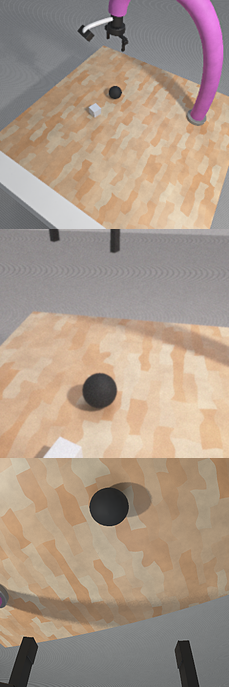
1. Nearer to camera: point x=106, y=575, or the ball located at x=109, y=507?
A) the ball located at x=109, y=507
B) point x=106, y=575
A)
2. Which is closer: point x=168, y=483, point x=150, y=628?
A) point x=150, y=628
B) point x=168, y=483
B)
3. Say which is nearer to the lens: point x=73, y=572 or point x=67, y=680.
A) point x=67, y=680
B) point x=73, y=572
B)
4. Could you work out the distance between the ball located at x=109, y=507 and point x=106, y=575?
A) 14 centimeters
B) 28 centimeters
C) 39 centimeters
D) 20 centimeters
D)
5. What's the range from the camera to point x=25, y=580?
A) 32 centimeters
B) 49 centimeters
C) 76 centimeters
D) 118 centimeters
B)
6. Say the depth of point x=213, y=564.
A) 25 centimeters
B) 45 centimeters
B)
